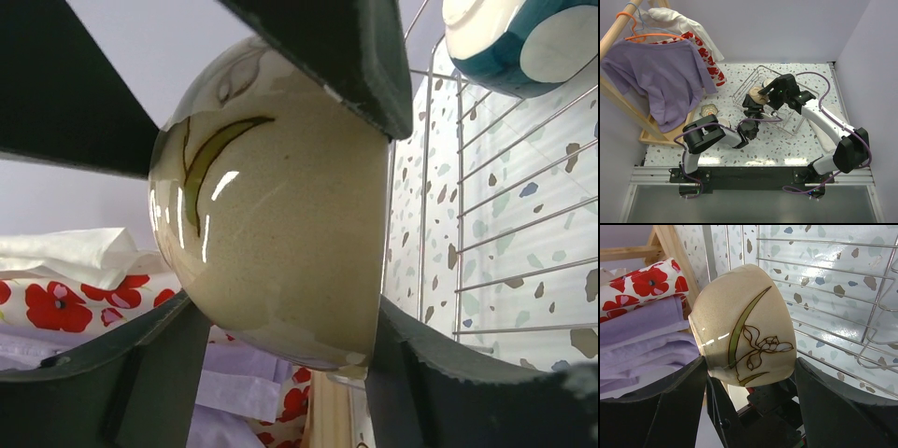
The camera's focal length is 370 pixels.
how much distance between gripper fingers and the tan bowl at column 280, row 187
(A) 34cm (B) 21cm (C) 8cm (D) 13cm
C

